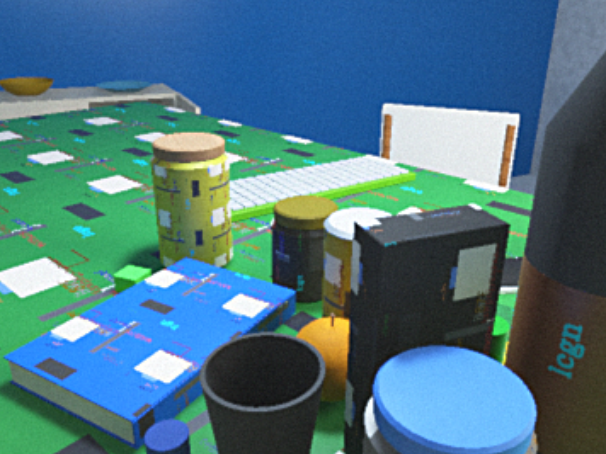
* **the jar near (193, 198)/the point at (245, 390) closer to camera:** point at (245, 390)
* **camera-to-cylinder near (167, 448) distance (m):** 0.366
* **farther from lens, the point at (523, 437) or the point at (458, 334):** point at (458, 334)
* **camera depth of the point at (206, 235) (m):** 0.612
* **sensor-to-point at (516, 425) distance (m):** 0.234
